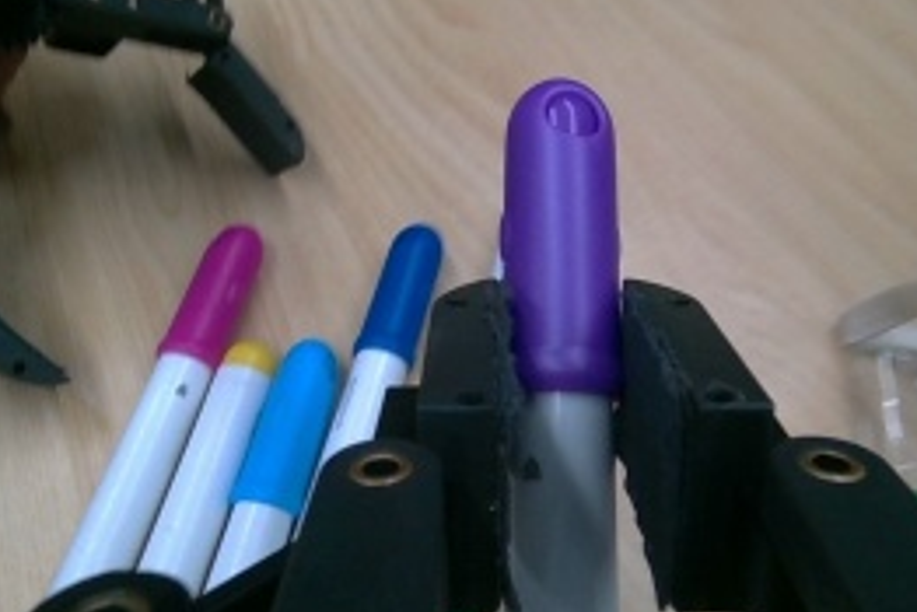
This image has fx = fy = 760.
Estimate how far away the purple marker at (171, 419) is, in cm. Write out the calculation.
Actual span ≈ 1.5 cm
Edge pixels: (137, 404), (192, 428)
Apparent span = sqrt((192 - 137)^2 + (428 - 404)^2) = 60 px
Depth = focal length * actual span / apparent span = 760 * 1.5 / 60 = 19.0 cm
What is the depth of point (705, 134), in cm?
27.8
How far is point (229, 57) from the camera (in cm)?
22.6
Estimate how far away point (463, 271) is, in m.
0.237
